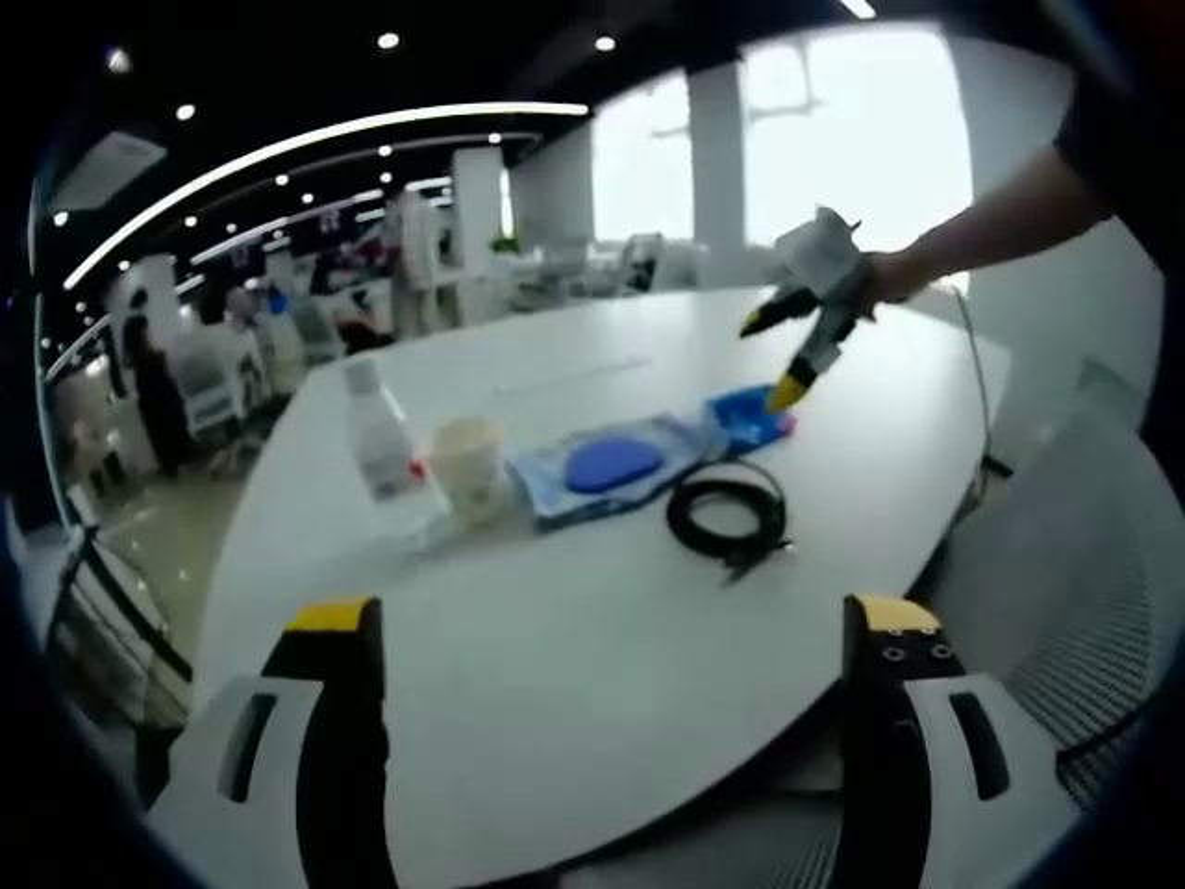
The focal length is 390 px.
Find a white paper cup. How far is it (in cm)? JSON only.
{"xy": [467, 445], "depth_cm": 32.3}
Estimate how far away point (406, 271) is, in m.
2.22
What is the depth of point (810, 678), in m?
0.20
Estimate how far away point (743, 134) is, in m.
2.21
